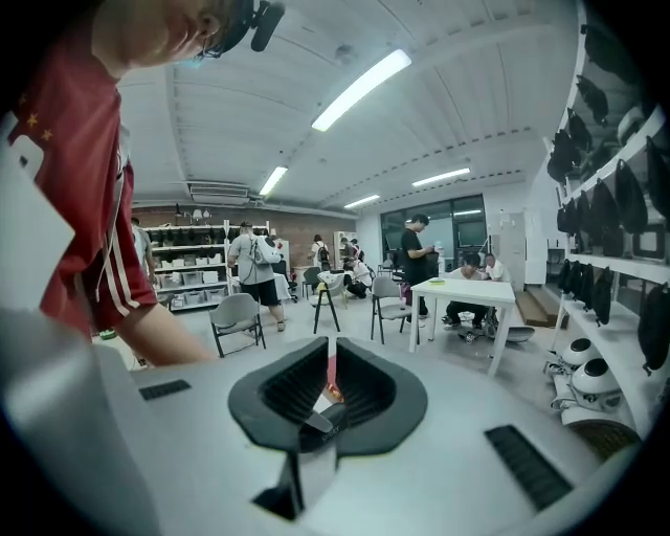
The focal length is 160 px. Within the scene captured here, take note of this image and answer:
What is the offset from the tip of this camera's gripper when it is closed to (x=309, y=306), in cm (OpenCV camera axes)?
(-52.8, 91.4, 322.8)

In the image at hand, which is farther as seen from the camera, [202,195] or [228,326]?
[202,195]

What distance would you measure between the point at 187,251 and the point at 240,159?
7.681 feet

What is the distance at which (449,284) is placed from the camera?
1271 millimetres

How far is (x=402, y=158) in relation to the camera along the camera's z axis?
2.633m

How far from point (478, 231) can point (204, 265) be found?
6.855 meters

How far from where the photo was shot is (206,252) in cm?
307.9

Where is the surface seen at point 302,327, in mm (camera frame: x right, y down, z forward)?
(-504, 1033, 2357)

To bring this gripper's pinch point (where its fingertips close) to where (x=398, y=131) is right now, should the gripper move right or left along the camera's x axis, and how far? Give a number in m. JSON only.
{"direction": "right", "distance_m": 0.986}

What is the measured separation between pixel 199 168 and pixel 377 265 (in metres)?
5.489

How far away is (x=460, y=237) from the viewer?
3.814 m

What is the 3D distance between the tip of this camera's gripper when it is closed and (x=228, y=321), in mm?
1635

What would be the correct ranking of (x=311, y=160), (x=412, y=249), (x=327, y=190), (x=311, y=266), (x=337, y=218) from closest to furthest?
(x=412, y=249)
(x=311, y=160)
(x=327, y=190)
(x=311, y=266)
(x=337, y=218)

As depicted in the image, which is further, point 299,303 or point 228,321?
point 299,303

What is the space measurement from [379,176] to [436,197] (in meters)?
1.934

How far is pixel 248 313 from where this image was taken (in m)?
1.395

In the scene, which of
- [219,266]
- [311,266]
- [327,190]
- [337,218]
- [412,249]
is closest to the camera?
[412,249]

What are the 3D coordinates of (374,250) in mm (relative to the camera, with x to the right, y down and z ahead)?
(1399, -386, 5363)

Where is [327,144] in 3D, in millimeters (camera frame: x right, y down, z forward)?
(-112, -1945, 2273)

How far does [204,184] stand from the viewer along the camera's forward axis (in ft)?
8.682

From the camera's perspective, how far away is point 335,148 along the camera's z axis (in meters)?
2.379

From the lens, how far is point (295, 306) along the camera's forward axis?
133.58 inches

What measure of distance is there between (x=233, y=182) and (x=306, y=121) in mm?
2386

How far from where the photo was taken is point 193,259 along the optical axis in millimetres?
2761

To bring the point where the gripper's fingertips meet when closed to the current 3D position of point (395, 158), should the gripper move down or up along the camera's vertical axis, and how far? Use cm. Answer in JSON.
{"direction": "up", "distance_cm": 207.6}

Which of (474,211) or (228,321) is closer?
(228,321)

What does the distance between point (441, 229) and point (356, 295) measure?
320.5 centimetres
